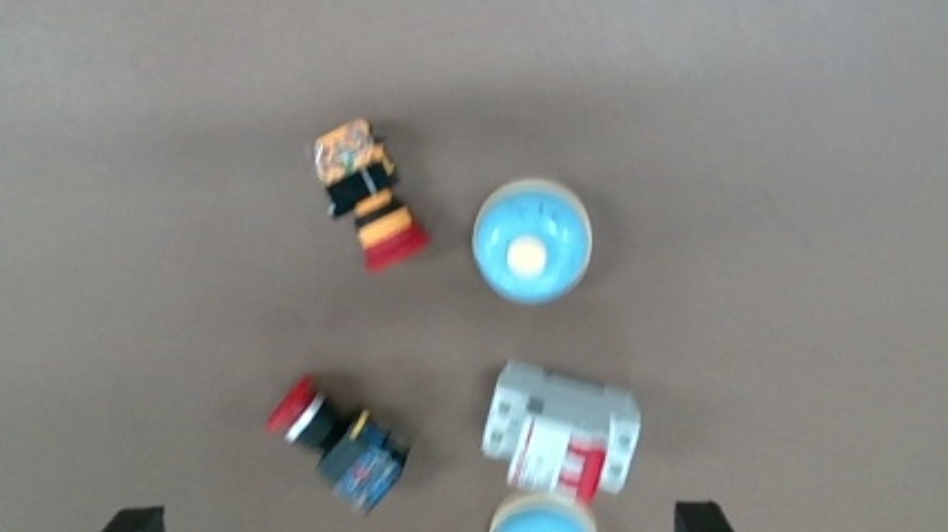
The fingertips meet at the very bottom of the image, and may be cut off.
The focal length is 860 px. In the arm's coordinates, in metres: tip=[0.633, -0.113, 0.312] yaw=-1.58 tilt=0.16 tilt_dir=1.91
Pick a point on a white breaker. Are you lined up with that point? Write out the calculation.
White breaker: at (568, 435)
Going straight down, the gripper lands at: (532, 231)
Error right in the image ~ 0.020 m
Error up in the image ~ -0.097 m
Image right, in the arm's axes = (cos(yaw), sin(yaw)) = (cos(-1.58), sin(-1.58)) = (-0.009, -1.000)
Image up, in the arm's axes = (-sin(yaw), cos(yaw)) = (1.000, -0.009)
Move = error right * image right + error up * image up = 0.020 * (-0.009, -1.000) + (-0.097) * (1.000, -0.009) = (-0.097, -0.019) m
Target = tip + move = (0.633, -0.113) + (-0.097, -0.019) = (0.536, -0.132) m
Distance to move = sqrt((-0.097)**2 + (-0.019)**2) = 0.099 m
Lined up (within 0.02 m)? 0.099 >= 0.02, so no
